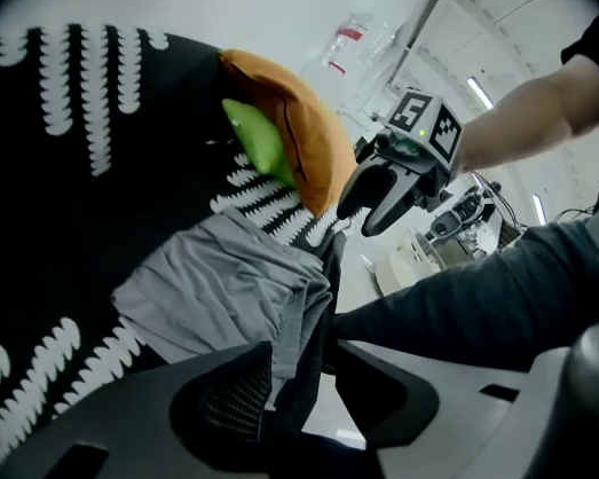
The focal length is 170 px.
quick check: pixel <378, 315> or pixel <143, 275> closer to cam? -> pixel <143, 275>
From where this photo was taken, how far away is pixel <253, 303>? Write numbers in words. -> nine inches
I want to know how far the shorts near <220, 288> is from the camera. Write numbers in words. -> nine inches
